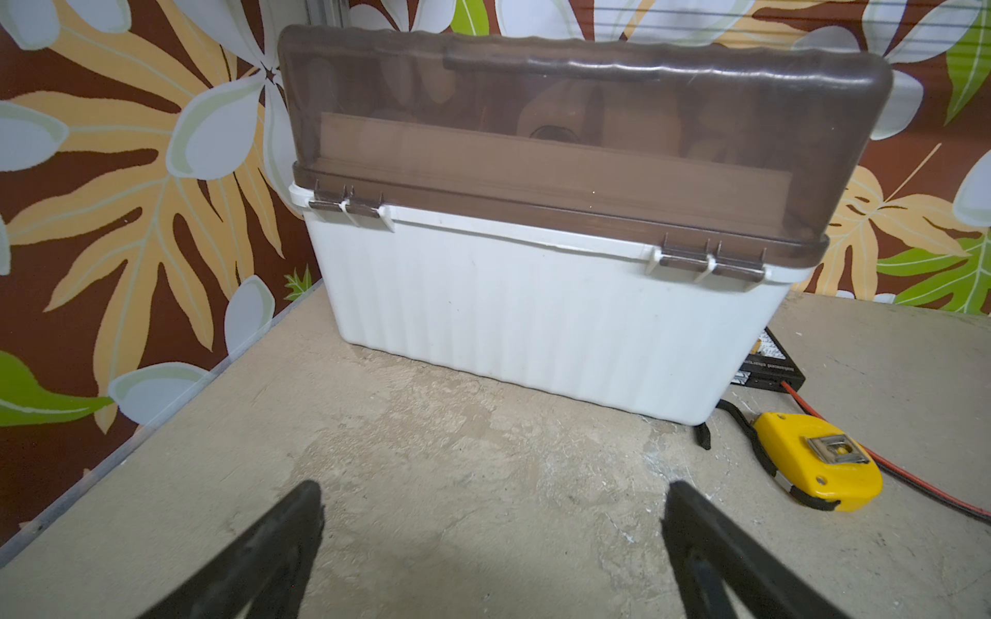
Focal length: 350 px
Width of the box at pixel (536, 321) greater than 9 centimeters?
yes
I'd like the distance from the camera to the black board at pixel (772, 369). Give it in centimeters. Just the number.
30
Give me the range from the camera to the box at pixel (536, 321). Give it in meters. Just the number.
0.24
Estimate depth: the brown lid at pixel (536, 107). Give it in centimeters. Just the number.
18
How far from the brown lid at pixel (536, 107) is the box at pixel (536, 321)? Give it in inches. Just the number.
5
